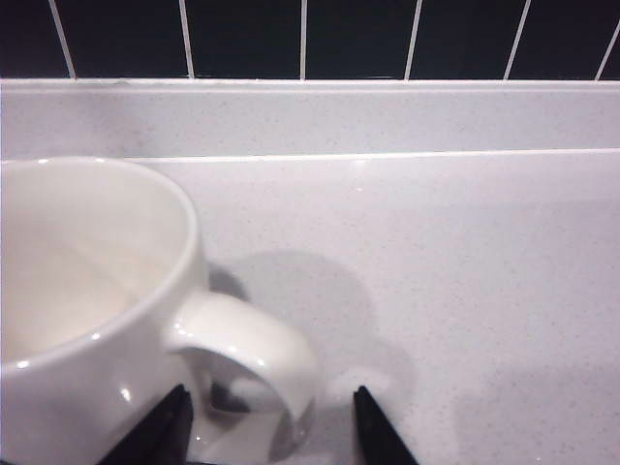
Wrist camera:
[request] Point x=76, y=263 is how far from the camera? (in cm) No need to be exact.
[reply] 17
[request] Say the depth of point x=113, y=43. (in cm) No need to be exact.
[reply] 29
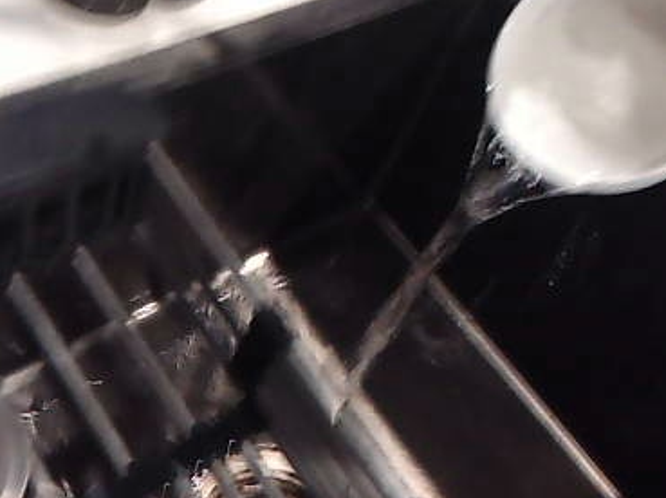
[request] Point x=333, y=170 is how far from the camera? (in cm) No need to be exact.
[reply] 54
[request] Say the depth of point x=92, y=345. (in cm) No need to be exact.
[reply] 37
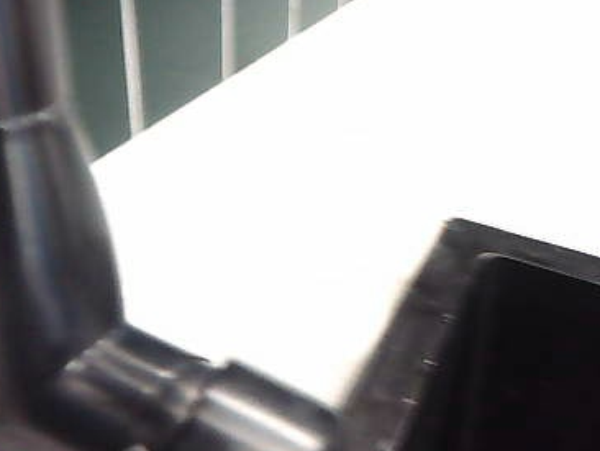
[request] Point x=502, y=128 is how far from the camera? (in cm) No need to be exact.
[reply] 48
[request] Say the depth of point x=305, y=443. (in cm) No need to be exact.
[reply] 14
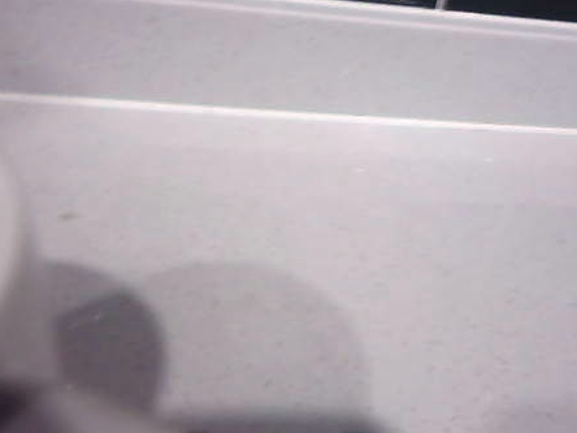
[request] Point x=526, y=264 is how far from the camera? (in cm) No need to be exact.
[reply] 23
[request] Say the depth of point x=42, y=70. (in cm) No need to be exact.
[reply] 28
